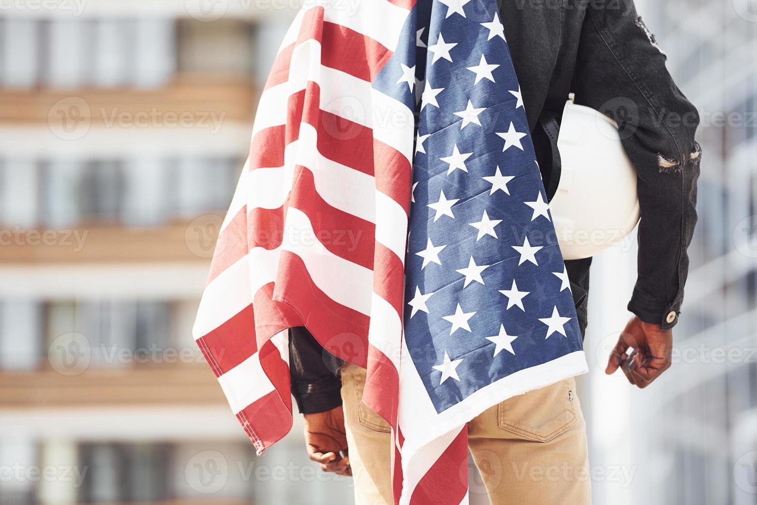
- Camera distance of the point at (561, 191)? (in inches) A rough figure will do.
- 65 inches
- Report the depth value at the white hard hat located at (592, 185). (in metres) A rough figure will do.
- 1.66 metres
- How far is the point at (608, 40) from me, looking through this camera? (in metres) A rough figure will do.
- 1.72 metres
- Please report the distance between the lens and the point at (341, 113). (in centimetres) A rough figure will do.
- 173 centimetres
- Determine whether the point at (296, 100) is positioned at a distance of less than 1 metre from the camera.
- Nope
